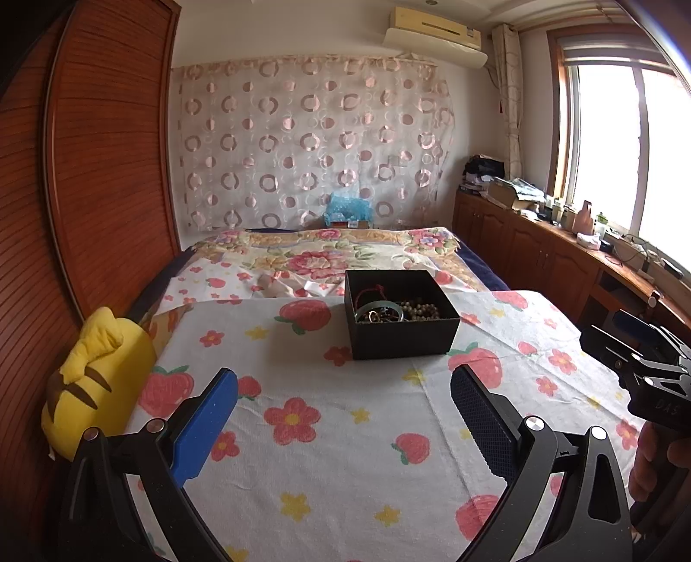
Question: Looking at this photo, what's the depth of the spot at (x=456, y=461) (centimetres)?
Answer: Close to 19.4 centimetres.

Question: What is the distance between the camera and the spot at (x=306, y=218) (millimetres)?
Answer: Depth: 2108 millimetres.

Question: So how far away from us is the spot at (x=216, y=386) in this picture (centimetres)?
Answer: It's 9.1 centimetres away.

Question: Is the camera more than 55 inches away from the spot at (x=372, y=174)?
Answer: Yes

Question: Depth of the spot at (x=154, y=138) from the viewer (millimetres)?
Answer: 790 millimetres or so.

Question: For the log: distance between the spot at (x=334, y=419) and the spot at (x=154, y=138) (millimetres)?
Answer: Somewhere around 1276 millimetres.

